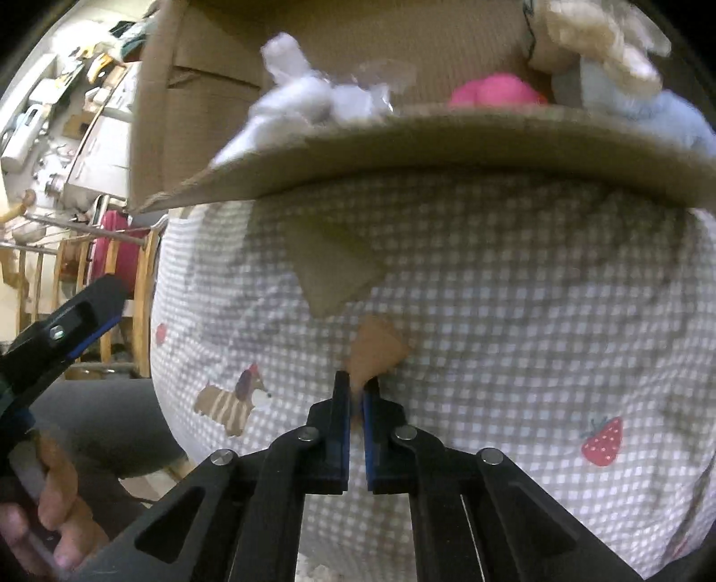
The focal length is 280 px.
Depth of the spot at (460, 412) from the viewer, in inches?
Depth: 4.0 inches.
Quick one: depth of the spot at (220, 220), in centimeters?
17.6 centimeters or so.
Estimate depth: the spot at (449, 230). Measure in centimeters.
10.2 centimeters or so.
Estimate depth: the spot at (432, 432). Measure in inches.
Approximately 4.2 inches.
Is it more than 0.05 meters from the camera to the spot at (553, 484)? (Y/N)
Y
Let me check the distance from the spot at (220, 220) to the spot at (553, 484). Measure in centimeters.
Just about 24.9 centimeters.
